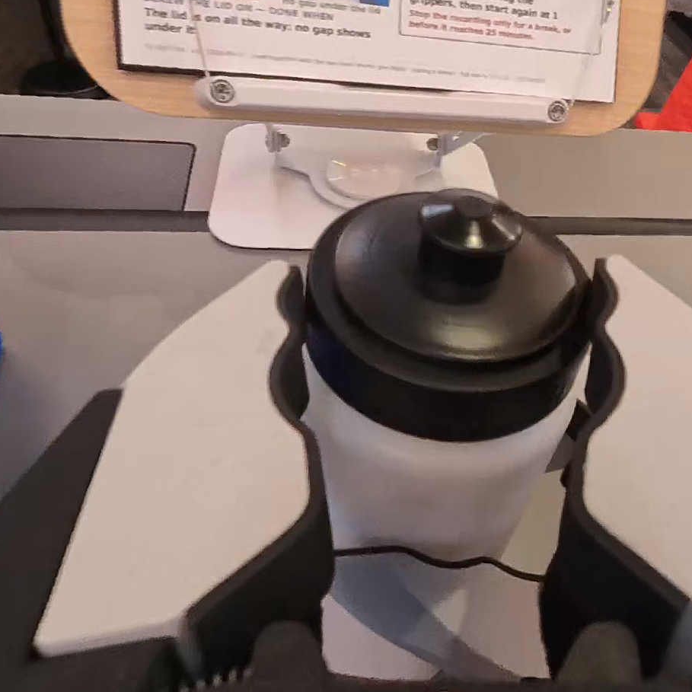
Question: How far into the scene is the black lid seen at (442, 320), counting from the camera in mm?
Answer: Approximately 118 millimetres.

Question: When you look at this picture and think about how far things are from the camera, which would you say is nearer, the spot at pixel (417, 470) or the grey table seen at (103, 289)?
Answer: The spot at pixel (417, 470).

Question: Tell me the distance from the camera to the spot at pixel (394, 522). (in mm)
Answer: Approximately 144 millimetres.

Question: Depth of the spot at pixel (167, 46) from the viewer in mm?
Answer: Approximately 332 millimetres.

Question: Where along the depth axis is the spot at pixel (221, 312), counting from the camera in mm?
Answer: Approximately 111 millimetres.

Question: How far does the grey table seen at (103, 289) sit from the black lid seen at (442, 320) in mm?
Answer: Approximately 347 millimetres.

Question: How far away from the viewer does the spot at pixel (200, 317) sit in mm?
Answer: Approximately 110 millimetres.

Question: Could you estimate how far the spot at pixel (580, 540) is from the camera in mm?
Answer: Approximately 68 millimetres.

